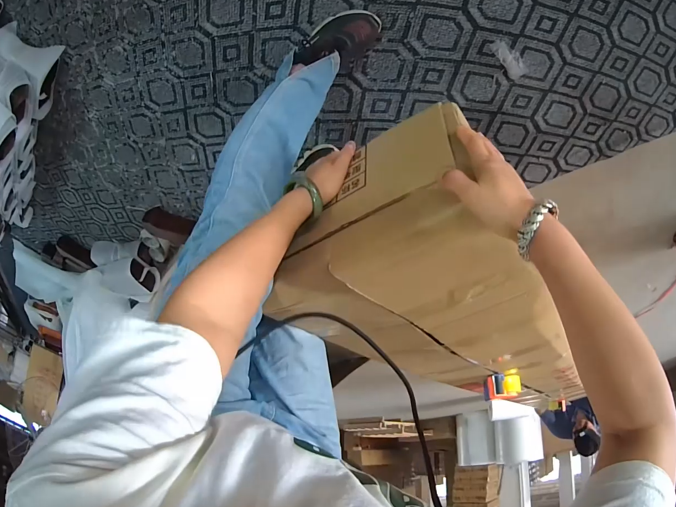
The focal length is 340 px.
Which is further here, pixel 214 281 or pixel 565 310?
pixel 214 281

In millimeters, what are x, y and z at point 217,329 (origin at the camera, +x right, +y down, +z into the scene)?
(-113, 68, 298)

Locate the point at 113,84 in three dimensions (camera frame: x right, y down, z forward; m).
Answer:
(-0.619, -0.444, 0.677)

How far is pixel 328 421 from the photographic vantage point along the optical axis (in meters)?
0.53

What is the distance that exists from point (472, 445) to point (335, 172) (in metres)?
5.49

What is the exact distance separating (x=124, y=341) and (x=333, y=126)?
73.1cm

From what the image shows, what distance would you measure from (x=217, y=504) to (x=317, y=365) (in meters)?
0.46

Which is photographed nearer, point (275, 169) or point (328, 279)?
point (328, 279)

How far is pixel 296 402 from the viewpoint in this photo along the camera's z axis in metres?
0.52

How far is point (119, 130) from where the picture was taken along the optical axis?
805 millimetres

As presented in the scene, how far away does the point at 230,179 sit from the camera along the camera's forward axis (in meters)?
0.46

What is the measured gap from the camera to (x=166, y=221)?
110.3cm

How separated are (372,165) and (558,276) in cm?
27.9

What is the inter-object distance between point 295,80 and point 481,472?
6.59 metres

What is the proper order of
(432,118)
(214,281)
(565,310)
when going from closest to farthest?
(565,310) → (214,281) → (432,118)

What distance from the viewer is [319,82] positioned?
1.956ft

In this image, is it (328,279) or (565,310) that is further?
(328,279)

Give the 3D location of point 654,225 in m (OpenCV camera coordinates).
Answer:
(1.462, -0.159, 1.076)

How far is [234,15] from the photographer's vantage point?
0.57 m

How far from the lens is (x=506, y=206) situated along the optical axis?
0.27 m

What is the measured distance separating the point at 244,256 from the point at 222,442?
0.20 m

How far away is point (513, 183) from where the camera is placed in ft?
0.90

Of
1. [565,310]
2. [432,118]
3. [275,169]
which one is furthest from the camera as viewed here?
[275,169]
